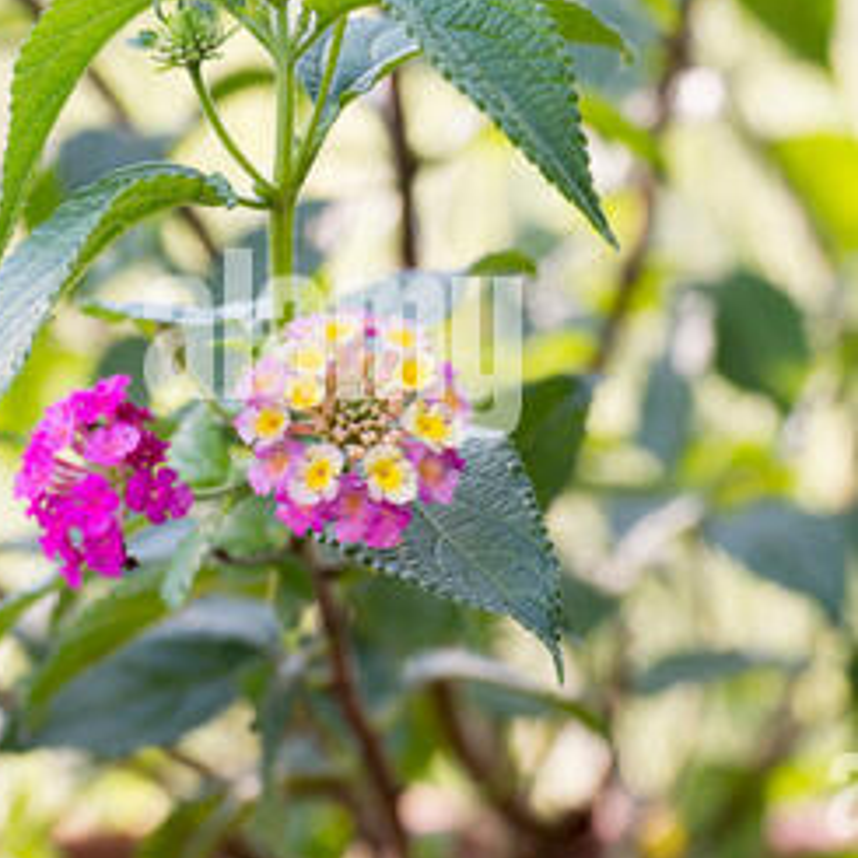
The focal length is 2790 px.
Query: How far is the green leaf at pixel (68, 64) from where the picture was taken?
Result: 379 mm
Query: Please give distance of the green stem at pixel (285, 169) from the green leaf at pixel (68, 64).
Result: 33 mm
Query: At what distance from the camera does the lantana plant at pixel (302, 383) appear?
Result: 370 mm
Query: Now find how far the lantana plant at pixel (302, 383) is from the point at (68, 523).
Result: 42 mm
Query: If I'm looking through this camera, how far away is the green stem at pixel (285, 169)?
Result: 383 mm
Query: 600 mm — is the point at (68, 523) closer than that to the camera?
Result: yes
